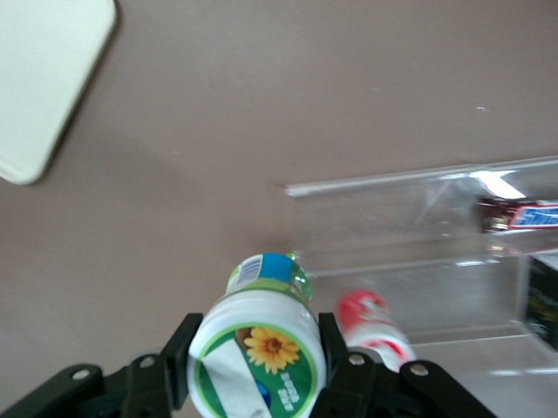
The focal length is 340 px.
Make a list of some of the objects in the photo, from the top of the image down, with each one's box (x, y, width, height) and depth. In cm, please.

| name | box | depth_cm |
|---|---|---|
| white board | [0, 0, 116, 184] | 39.4 |
| clear plastic bin | [287, 158, 271, 260] | 43.1 |
| chocolate bar | [478, 197, 80, 36] | 37.0 |
| red and white bottle | [337, 290, 79, 82] | 28.6 |

